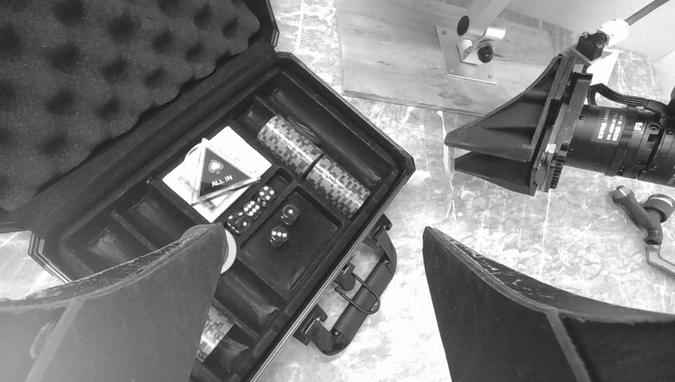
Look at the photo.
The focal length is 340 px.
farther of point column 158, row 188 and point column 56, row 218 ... point column 158, row 188
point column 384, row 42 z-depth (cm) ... 52.0
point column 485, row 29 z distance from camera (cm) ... 49.7
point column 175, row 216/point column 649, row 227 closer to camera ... point column 175, row 216
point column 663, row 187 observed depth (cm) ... 63.2
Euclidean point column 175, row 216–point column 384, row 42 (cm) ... 38.9
